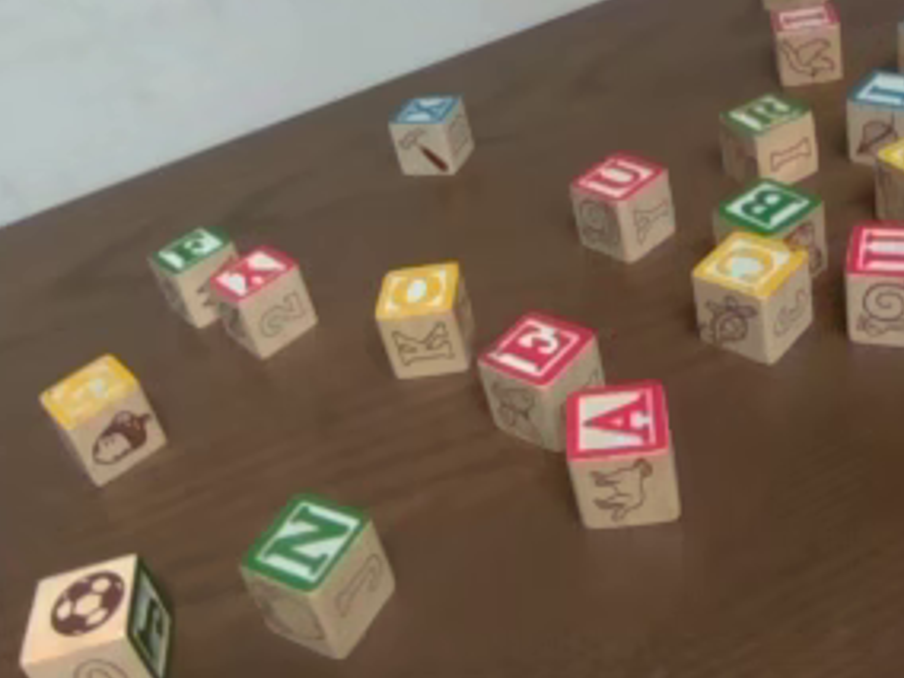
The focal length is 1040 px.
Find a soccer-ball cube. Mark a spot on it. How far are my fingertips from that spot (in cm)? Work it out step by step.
Where the fingertips would meet: pixel (462, 554), depth ~ 9.5 cm
Soccer-ball cube: pixel (97, 635), depth ~ 28.2 cm
Ahead = object depth - fingertip depth = 28.2 - 9.5 = 18.7 cm
Right of the fingertips ~ -10.2 cm
Down from the fingertips ~ 8.9 cm
Total distance = sqrt(ahead**2 + right**2 + down**2) = sqrt(18.7**2 + (-10.2)**2 + 8.9**2) = 23.1 cm
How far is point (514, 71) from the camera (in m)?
0.62
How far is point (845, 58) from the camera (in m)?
0.54
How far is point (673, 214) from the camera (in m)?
0.45
